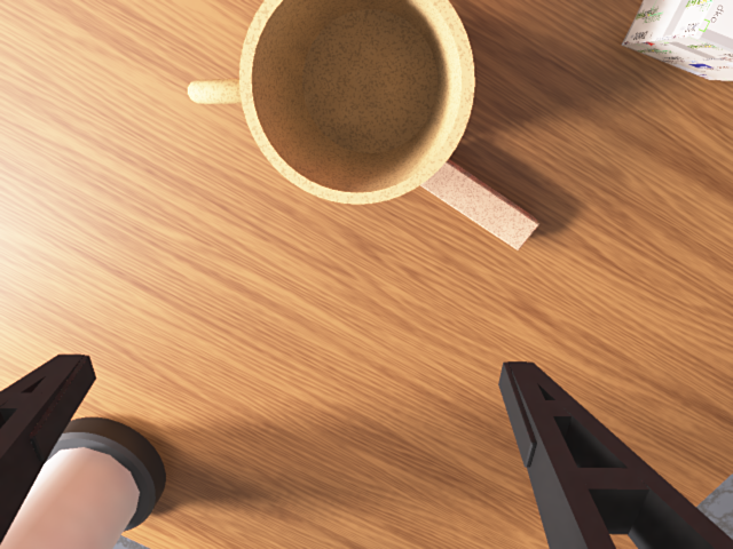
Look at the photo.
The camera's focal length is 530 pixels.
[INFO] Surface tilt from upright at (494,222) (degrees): 90
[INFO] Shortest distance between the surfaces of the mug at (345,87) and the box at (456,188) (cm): 0.9
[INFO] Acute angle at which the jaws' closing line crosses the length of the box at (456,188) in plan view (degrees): 31
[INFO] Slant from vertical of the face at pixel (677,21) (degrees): 0
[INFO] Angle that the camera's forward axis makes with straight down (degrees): 21
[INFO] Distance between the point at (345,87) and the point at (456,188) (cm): 7.8
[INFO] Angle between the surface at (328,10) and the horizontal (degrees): 83
